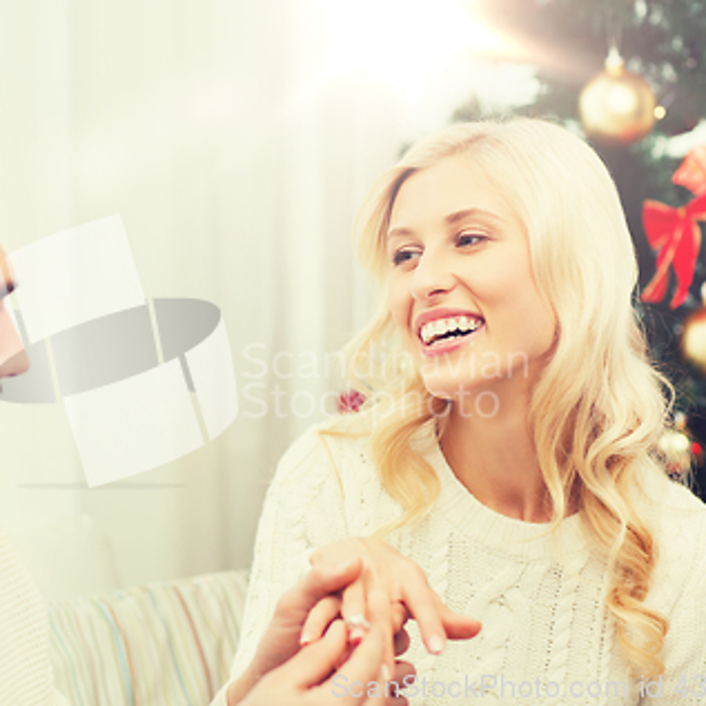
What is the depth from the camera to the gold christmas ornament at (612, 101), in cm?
144.4
